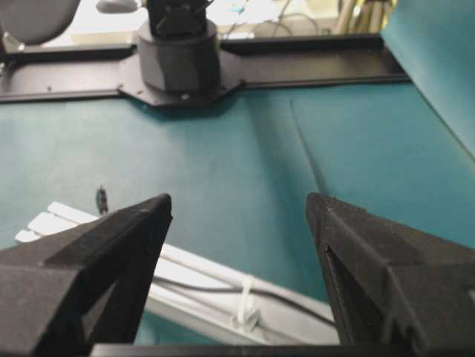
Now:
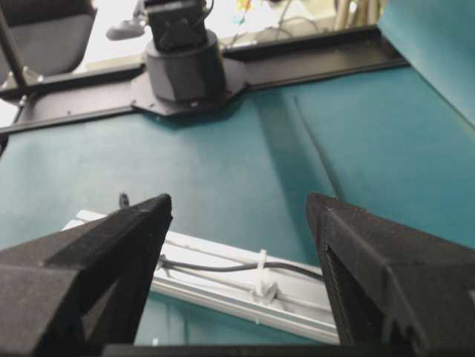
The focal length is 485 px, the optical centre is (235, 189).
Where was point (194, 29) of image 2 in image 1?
[195, 17]
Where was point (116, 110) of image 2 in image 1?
[101, 93]
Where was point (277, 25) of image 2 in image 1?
[276, 19]
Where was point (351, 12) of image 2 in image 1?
[354, 16]
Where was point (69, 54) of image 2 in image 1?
[53, 21]
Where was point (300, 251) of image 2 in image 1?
[286, 272]
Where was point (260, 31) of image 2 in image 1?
[258, 23]
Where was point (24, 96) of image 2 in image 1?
[3, 64]
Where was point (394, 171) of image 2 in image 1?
[388, 194]
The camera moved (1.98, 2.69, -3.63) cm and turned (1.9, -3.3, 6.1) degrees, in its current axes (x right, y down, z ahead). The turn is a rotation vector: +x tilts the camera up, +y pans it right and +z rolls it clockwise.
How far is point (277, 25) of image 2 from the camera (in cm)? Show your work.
Same point in image 1: (276, 19)
Lens distortion: small
Corrected for the turn = (276, 19) rotated by (-1.9, 3.3, -6.1) degrees = (286, 31)
Shift in x = 286 − 277 = 9 px, too small to triangulate
Estimated depth ≈ 115.0 cm
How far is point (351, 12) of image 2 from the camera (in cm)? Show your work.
Same point in image 1: (354, 16)
Lens distortion: small
Corrected for the turn = (354, 16) rotated by (-1.9, 3.3, -6.1) degrees = (364, 18)
Shift in x = 364 − 351 = 13 px
Pixels from centre = 364 − 235 = 129 px
Depth = (focal length × move right − pixels from centre × move ahead) / shift = (485 × 1.98 − 129 × (-3.63)) / 13 = (960.3 − (-468.27)) / 13 = 1428.57 / 13 = 109.9 cm
